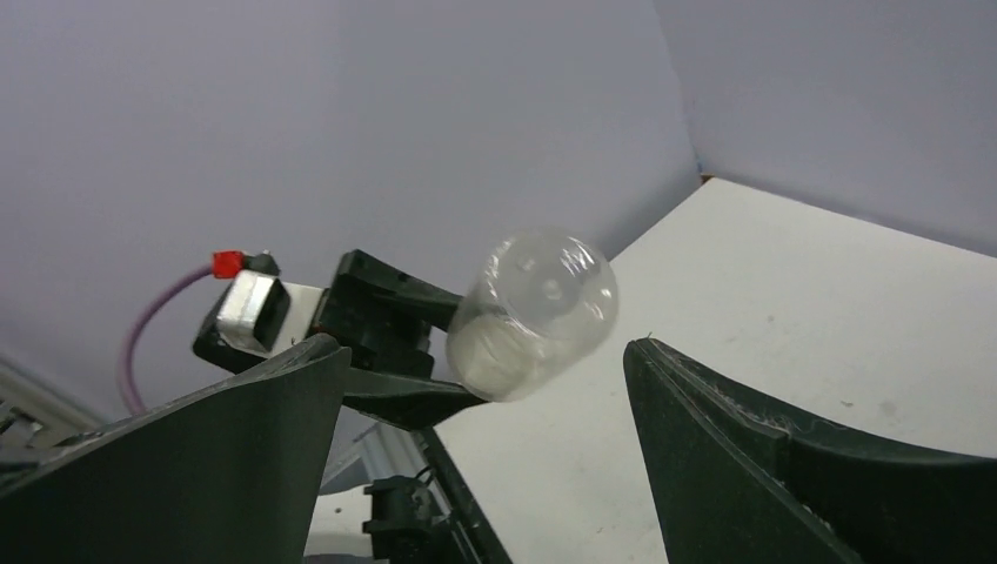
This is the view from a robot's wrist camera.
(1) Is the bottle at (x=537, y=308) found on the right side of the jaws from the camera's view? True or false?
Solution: true
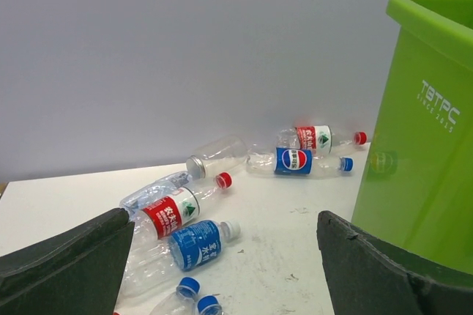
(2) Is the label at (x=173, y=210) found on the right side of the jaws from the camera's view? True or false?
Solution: false
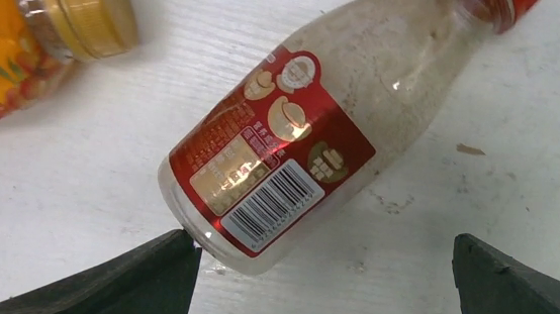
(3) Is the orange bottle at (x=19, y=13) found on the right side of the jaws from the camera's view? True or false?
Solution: false
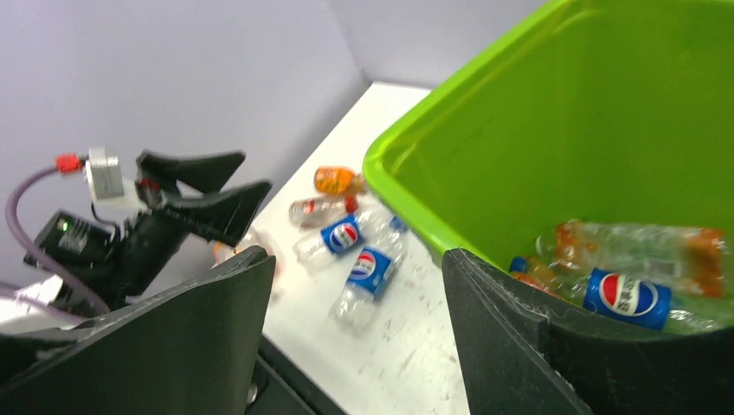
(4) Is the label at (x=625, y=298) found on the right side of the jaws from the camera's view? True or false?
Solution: true
